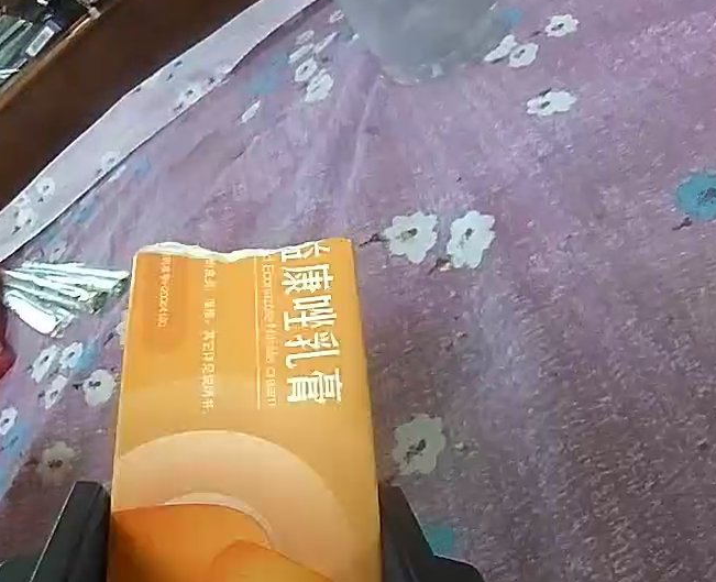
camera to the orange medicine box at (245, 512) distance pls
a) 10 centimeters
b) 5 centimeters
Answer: a) 10 centimeters
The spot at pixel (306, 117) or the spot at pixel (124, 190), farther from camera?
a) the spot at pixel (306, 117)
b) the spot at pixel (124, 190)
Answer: b) the spot at pixel (124, 190)
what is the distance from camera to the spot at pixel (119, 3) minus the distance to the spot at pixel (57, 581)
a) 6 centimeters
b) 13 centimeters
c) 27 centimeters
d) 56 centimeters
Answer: d) 56 centimeters
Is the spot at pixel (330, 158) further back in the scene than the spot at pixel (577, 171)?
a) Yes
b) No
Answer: a) Yes
